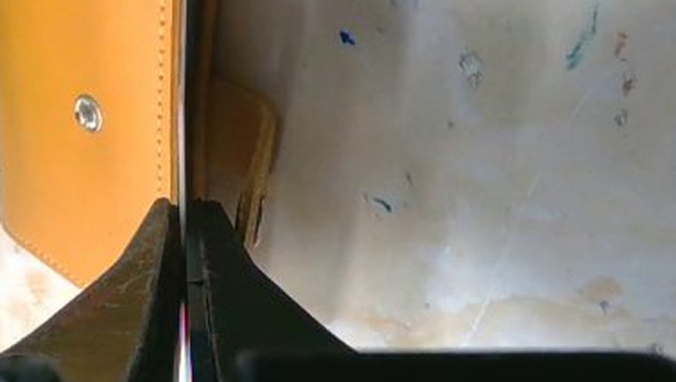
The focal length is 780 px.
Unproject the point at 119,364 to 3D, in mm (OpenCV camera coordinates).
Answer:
(-21, 17, 74)

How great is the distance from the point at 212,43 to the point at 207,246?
71 millimetres

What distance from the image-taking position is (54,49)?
0.562ft

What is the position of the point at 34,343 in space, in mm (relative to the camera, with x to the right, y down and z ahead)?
(-32, 16, 79)

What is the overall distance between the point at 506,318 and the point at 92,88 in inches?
3.86

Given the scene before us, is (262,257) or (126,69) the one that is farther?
(262,257)

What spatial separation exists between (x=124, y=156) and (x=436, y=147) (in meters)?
0.067

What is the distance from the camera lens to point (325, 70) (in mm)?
159

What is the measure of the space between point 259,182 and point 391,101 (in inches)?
1.45

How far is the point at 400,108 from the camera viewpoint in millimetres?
153

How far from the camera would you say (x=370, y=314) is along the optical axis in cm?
17.4

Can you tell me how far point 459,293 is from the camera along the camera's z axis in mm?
159

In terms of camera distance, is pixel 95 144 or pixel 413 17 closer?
pixel 413 17

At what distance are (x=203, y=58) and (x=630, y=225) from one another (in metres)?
0.087

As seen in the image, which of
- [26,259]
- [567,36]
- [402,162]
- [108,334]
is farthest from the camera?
[26,259]

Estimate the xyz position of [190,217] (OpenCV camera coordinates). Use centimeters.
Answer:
(-2.5, 0.5, 13.1)

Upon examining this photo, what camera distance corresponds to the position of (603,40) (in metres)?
0.129

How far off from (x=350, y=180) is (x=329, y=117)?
0.014m

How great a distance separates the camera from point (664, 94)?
5.01 inches

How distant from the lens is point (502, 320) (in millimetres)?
156

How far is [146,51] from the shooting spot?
0.499ft

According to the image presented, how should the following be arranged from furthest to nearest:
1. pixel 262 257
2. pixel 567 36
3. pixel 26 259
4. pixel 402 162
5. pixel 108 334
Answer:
pixel 26 259, pixel 262 257, pixel 402 162, pixel 567 36, pixel 108 334

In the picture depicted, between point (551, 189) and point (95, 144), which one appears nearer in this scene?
point (551, 189)
